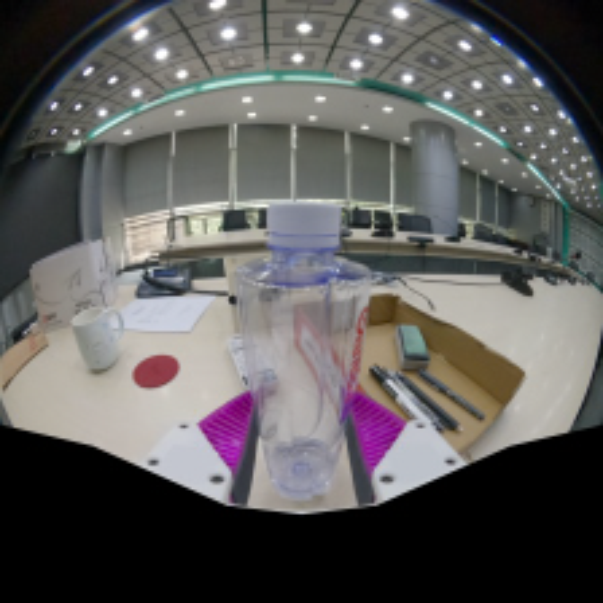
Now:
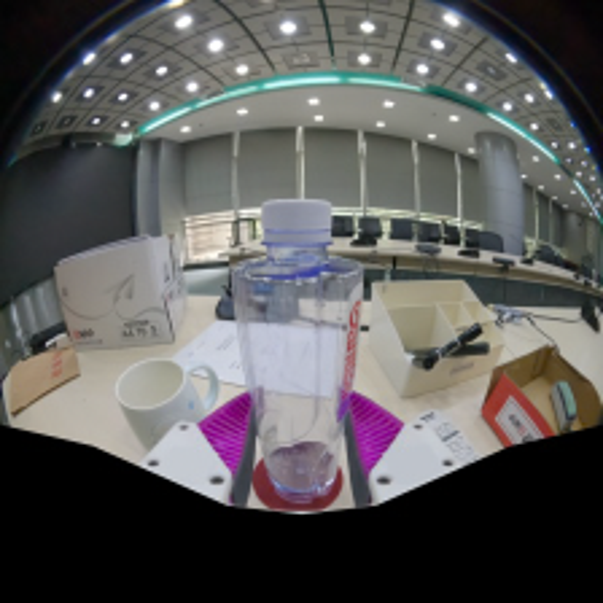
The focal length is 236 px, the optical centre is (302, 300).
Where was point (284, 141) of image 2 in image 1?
[218, 139]
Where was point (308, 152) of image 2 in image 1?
[240, 148]
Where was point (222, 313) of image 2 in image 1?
[140, 294]
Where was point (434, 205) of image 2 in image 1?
[366, 193]
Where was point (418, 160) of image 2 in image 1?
[351, 150]
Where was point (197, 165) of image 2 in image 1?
[137, 167]
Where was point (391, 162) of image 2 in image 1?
[322, 154]
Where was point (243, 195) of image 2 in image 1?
[178, 193]
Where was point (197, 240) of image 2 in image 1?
[137, 241]
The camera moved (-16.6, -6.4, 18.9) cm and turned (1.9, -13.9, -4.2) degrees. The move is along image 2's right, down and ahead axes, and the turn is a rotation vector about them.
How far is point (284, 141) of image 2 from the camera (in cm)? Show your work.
In image 1: (218, 139)
Lens distortion: too large to triangulate
Estimated depth ≈ 422.3 cm
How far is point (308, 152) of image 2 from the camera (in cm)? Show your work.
In image 1: (240, 148)
Lens distortion: too large to triangulate
Estimated depth ≈ 435.6 cm
